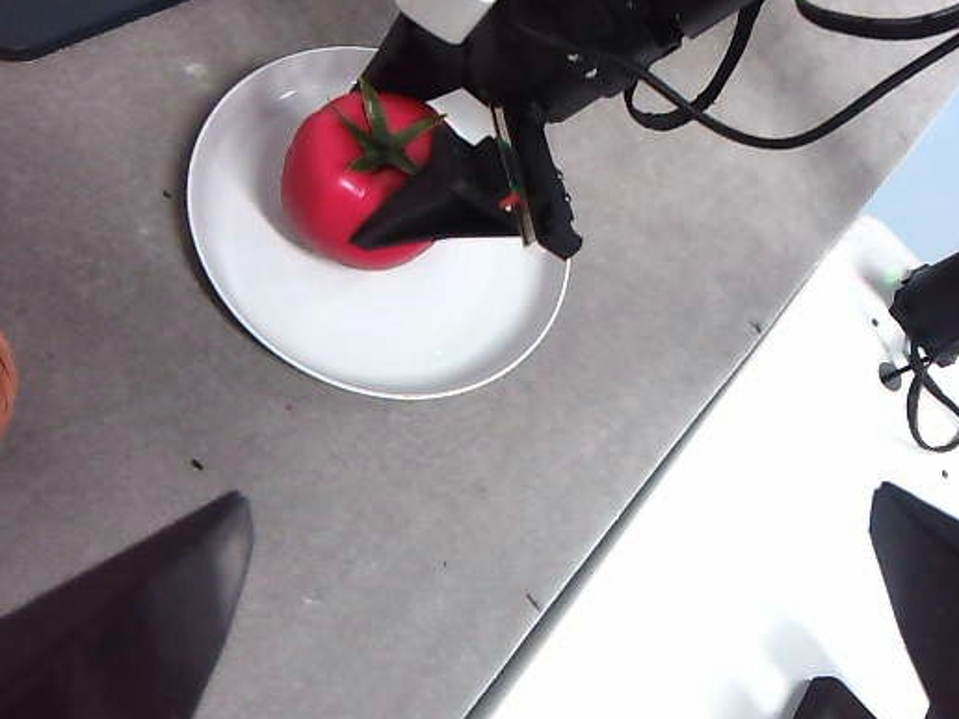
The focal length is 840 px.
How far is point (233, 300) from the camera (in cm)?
36.9
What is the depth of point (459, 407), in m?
0.41
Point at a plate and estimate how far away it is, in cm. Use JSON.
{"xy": [424, 329], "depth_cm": 41.1}
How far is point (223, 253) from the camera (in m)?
0.38
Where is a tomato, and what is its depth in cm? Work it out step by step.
Position in the image: (354, 153)
Opposite edges: (352, 266), (366, 84)
Apparent size = sqrt((366 - 352)^2 + (266 - 84)^2) = 183 px
Physical size ≈ 8.2 cm
Depth = focal length * physical size / apparent size = 840 * 8.2 / 183 = 37.6 cm
